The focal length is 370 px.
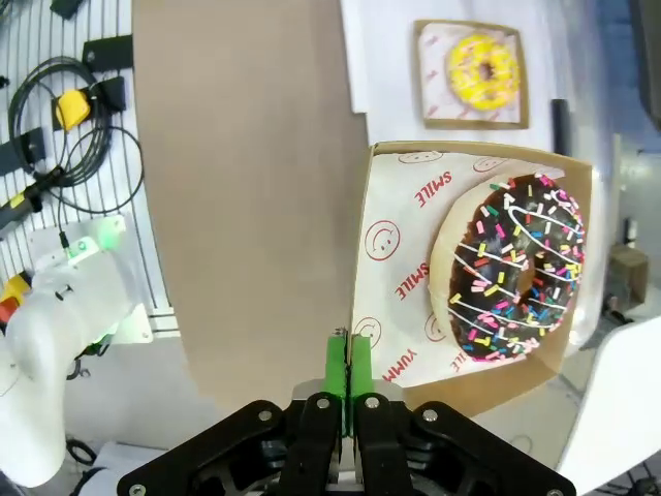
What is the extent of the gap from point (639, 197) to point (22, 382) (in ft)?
7.699

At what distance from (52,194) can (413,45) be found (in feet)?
2.068

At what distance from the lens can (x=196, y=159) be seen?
42.0cm

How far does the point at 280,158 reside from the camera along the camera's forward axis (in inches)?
16.92

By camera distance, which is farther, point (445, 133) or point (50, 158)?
point (50, 158)

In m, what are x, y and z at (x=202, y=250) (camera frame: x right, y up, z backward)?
(-0.163, 0.008, -0.456)

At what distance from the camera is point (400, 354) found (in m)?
0.196

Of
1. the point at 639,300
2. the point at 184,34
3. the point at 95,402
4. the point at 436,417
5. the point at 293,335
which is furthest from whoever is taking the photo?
the point at 95,402

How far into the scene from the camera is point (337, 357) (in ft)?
0.458

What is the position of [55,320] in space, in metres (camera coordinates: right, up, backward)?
(-0.363, -0.084, -0.394)

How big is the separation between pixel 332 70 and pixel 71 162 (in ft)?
1.544

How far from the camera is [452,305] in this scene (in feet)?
0.558

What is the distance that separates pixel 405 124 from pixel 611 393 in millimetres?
748

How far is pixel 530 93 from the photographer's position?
41.3 centimetres

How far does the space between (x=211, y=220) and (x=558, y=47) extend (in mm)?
520

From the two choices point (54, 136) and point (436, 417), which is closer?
point (436, 417)

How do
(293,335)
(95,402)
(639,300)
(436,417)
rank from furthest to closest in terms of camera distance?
(95,402)
(639,300)
(293,335)
(436,417)

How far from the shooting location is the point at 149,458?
5.299ft

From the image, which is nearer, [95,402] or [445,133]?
[445,133]

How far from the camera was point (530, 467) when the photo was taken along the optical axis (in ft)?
0.253

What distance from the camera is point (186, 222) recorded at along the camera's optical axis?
1.453ft

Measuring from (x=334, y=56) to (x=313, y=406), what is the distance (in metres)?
0.401

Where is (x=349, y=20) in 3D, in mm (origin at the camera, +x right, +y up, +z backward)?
(20, 263, -361)
